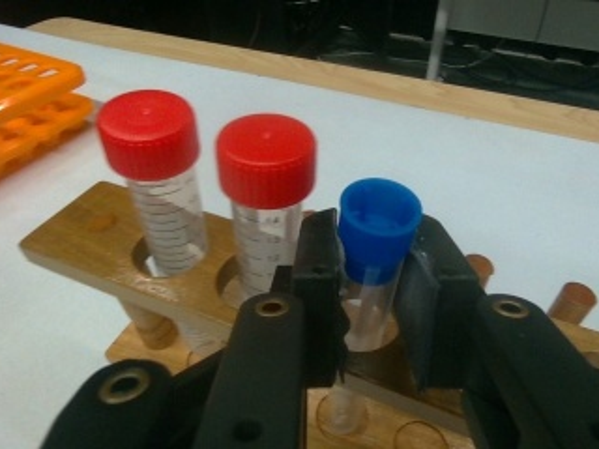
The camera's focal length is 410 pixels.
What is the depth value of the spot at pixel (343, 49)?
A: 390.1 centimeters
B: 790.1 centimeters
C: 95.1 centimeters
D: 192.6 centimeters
D
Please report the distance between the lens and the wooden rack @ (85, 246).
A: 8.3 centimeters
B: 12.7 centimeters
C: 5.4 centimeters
B
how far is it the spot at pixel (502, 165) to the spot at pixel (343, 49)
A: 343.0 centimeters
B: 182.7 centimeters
B
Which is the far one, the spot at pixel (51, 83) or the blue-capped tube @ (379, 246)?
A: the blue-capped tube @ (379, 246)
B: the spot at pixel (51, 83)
B
